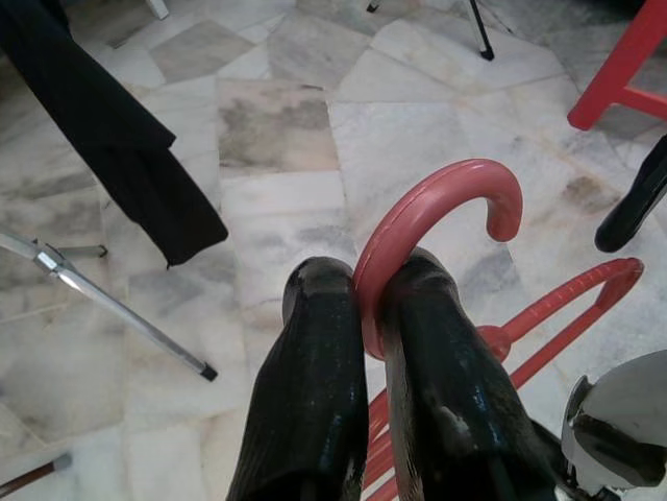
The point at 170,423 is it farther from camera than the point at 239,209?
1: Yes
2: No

2

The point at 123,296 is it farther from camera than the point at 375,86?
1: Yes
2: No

2

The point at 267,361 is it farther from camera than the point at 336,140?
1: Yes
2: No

2

